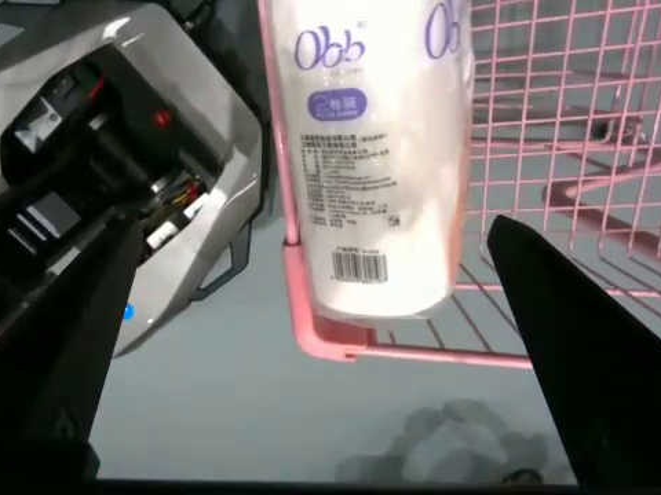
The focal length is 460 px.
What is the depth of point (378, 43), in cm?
17.2
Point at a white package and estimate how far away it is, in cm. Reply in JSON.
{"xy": [369, 138], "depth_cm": 18.5}
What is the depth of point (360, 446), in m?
1.193
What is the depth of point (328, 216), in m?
0.212
